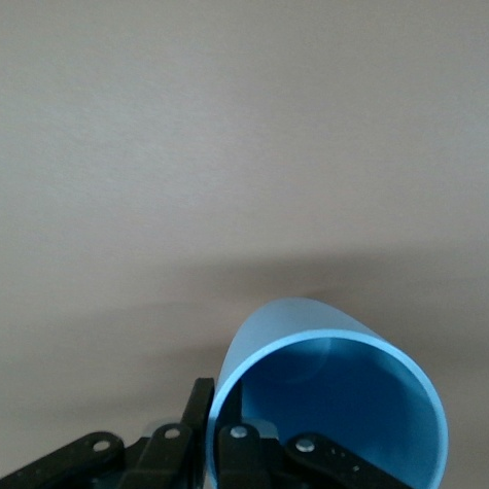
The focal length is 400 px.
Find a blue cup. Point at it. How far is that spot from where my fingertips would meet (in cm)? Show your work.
Where the fingertips would meet: at (215, 402), depth: about 16.4 cm
Blue cup: at (316, 373), depth: about 24.9 cm
Forward = object depth - fingertip depth = 24.9 - 16.4 = 8.5 cm
Right of the fingertips: about 5.7 cm
Down from the fingertips: about 1.4 cm
Straight-line distance = sqrt(forward^2 + right^2 + down^2) = sqrt(8.5^2 + 5.7^2 + 1.4^2) = 10.3 cm
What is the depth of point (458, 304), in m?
0.30
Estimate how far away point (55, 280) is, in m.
0.29
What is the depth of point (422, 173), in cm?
28.9
